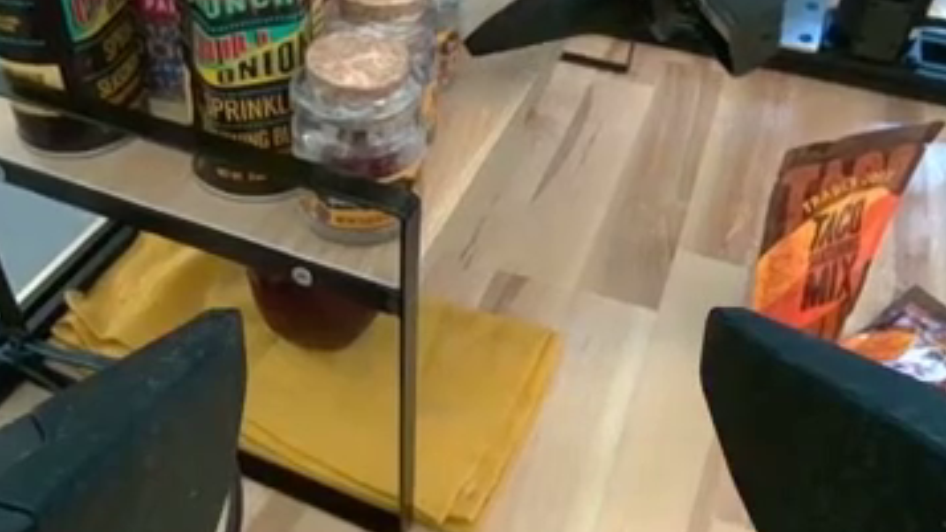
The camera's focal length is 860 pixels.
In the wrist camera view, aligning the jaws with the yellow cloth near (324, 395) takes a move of four centimetres to the left and sixteen centimetres down.
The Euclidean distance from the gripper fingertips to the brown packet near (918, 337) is forty-one centimetres.
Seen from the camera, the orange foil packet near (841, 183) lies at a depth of thirty-eight centimetres.
